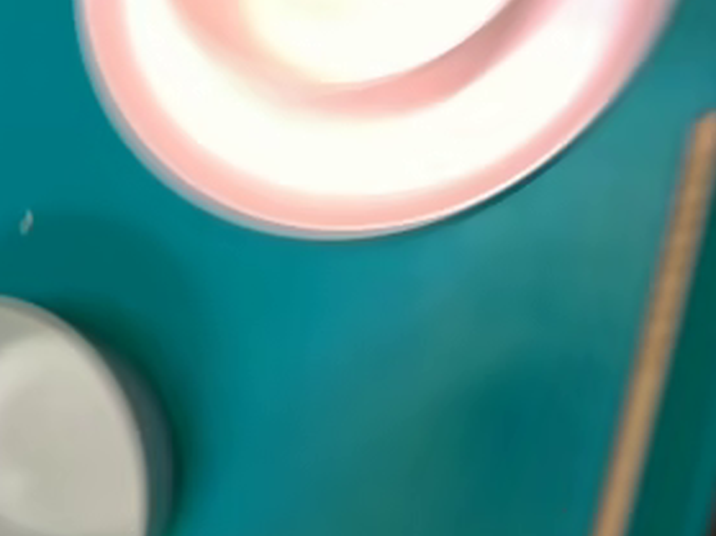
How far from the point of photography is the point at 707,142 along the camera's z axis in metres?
0.251

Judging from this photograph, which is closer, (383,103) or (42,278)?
(383,103)

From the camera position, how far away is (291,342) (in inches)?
10.95

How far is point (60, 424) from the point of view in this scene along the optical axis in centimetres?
29.2

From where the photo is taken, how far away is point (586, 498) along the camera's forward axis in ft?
0.838

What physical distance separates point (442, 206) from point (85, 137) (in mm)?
136

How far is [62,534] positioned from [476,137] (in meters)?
0.201

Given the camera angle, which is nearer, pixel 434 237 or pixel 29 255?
pixel 434 237

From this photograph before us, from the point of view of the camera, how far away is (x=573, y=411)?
25.8 centimetres

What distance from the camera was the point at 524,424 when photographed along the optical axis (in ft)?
0.855

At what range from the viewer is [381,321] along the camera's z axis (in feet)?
0.892

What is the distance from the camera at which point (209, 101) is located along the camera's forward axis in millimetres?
276

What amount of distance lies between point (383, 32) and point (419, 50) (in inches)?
0.51

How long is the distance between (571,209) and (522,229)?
1.5 cm

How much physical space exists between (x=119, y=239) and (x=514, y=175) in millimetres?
139

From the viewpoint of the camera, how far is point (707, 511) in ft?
0.776

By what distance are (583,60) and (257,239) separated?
11.3 cm

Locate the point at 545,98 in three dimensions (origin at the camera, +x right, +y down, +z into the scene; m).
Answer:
(0.052, -0.048, 0.253)

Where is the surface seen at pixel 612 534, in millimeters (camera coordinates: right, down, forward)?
(73, 78, 251)

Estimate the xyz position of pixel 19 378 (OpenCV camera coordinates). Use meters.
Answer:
(-0.127, 0.041, 0.296)
